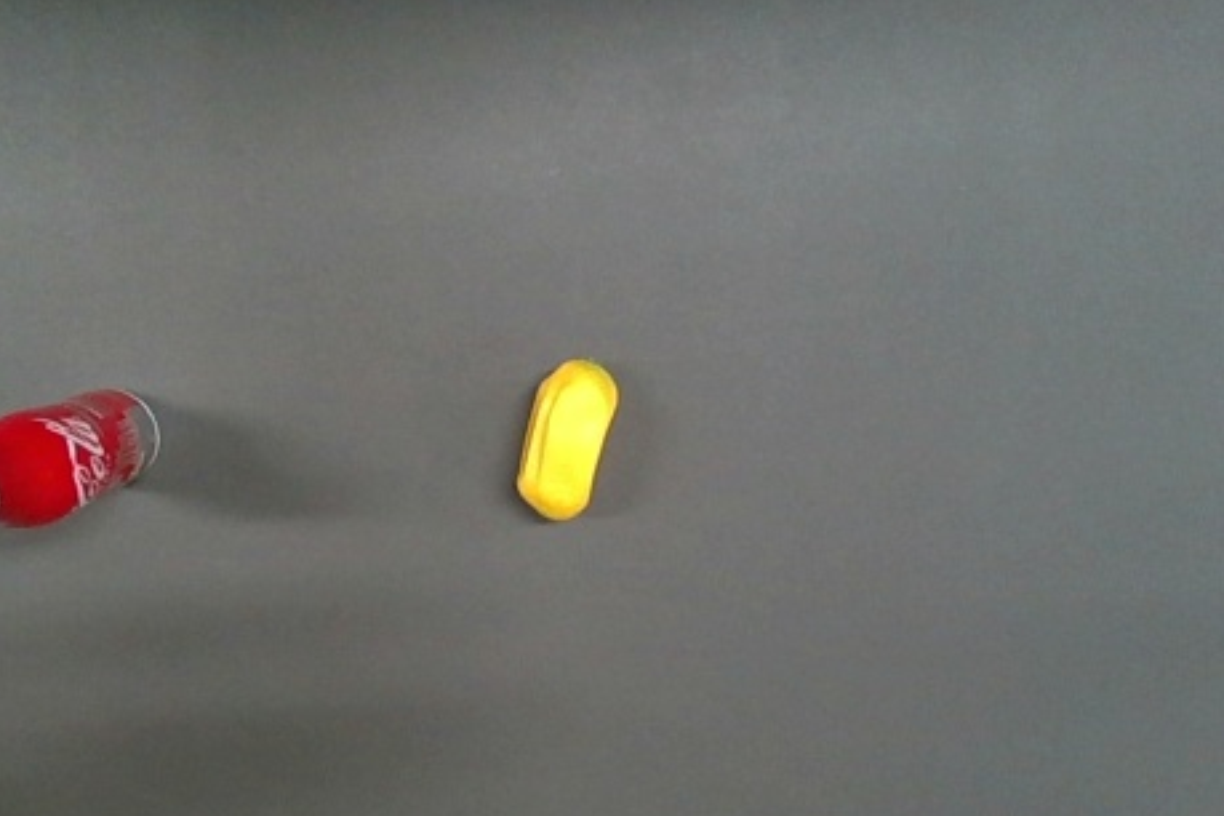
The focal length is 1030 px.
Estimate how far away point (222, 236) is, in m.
0.541
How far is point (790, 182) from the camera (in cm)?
53.7
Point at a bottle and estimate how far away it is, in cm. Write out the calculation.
Location: (33, 465)
Endpoints: (15, 415), (44, 523)
Size in pixels = √((44 − 15)² + (523 − 415)²) = 112 px
Physical size ≈ 5.0 cm
Depth = focal length × physical size / size in pixels = 1030 × 5.0 / 112 = 46.0 cm
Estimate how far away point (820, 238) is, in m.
0.543
